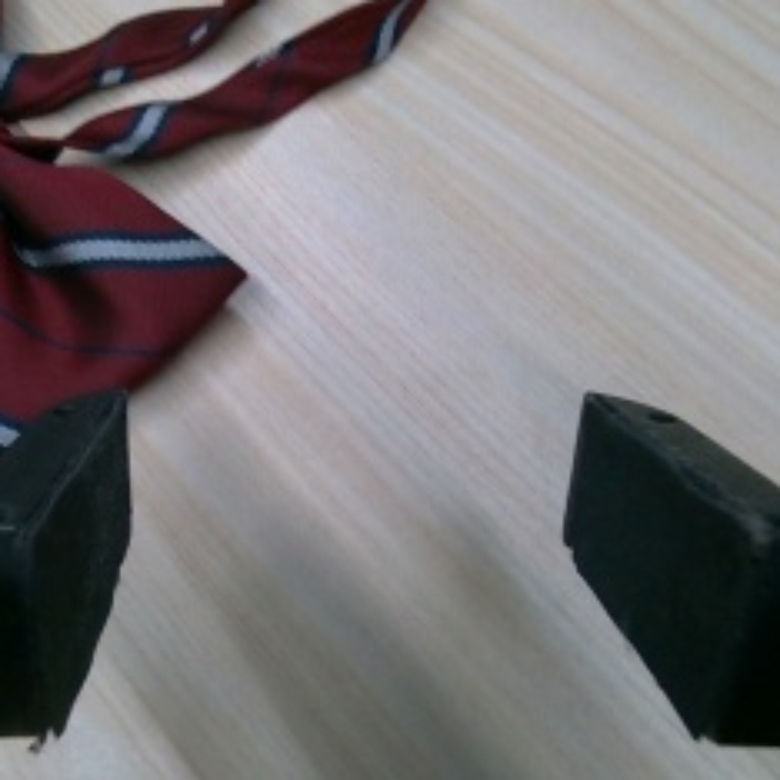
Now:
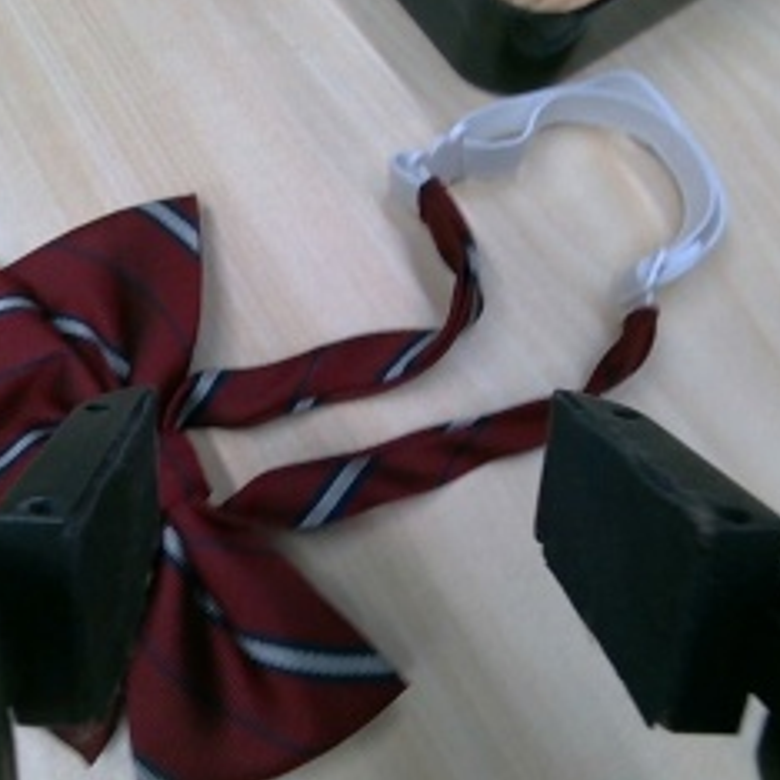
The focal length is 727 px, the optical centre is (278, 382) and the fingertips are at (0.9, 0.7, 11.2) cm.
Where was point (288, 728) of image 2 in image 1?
[131, 334]
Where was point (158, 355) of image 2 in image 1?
out of view
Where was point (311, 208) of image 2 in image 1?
out of view
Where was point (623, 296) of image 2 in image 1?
out of view
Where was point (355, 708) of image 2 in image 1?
[198, 298]
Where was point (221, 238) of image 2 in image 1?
out of view
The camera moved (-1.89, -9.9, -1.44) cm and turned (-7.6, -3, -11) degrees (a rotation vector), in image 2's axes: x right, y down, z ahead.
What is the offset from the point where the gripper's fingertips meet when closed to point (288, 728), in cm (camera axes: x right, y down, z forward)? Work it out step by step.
Same point in image 1: (131, 334)
Lens distortion: small
With the camera's turn undone = (131, 334) rotated by (7.6, 3, 11) degrees = (189, 213)
Parallax in y = 213 - 728 = -515 px
Pixels from centre = 213 - 382 = -169 px
Depth = (focal length · move down - pixels from centre · move ahead) / parallax = (727 · (-9.9) - (-169) · (-1.44)) / (-515) = (-7197.3 - 243.36) / (-515) = -7440.66 / (-515) = 14.4 cm
Right of the camera = (x - centre x) · depth / focal length = (288 - 278) · 14.4 / 727 = 0.2 cm
Down from the camera = (y - centre y) · depth / focal length = (728 - 382) · 14.4 / 727 = 6.9 cm
From the fingertips = (right, down, depth) - fingertips = (0.2, 6.9, 14.4) - (0.9, 0.7, 11.2) = (-0.7, 6.2, 3.2) cm
Would the fingertips close on that exact spot? no
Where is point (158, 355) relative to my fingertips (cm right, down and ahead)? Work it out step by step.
Same point in image 1: out of view, so can't triangulate
Depth ≈ 15.9 cm
Right of the camera = (x - centre x) · depth / focal length = (158 - 278) · 15.9 / 727 = -2.6 cm
Down from the camera = (y - centre y) · depth / focal length = (355 - 382) · 15.9 / 727 = -0.6 cm
From the fingertips = (right, down, depth) - fingertips = (-2.6, -0.6, 15.9) - (0.9, 0.7, 11.2) = (-3.5, -1.3, 4.7) cm
Would the fingertips close on that exact spot? no
